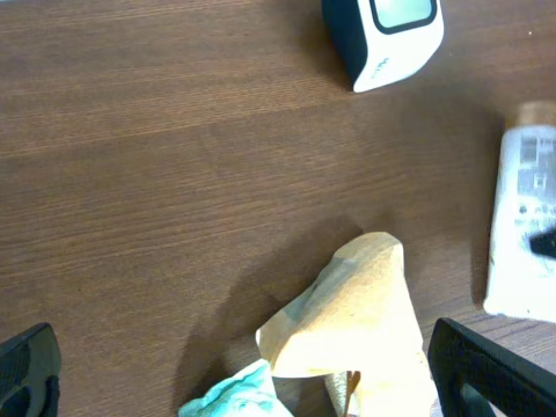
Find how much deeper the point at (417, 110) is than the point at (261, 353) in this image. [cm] ~13.1 centimeters
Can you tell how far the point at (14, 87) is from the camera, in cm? ~30.5 centimeters
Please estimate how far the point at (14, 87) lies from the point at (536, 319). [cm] ~52.7 centimeters
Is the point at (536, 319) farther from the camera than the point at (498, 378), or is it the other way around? The point at (536, 319)
